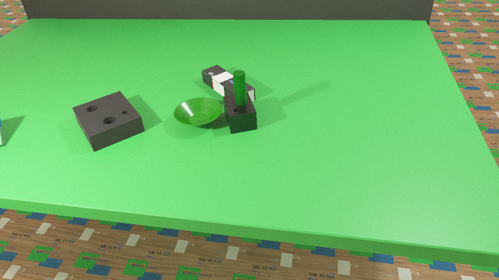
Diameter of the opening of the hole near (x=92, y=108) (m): 0.023
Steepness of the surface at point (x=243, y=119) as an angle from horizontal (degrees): 90
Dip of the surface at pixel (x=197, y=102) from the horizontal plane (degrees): 41
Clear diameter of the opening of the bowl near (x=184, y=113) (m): 0.092
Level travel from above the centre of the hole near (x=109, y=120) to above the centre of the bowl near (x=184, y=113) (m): 0.169
